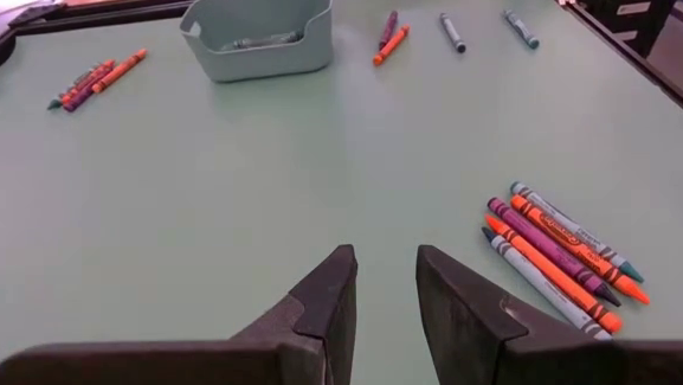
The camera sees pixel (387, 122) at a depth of 35.1 cm.
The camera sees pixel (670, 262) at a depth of 22.2 cm.
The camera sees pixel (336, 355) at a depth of 7.0 cm.
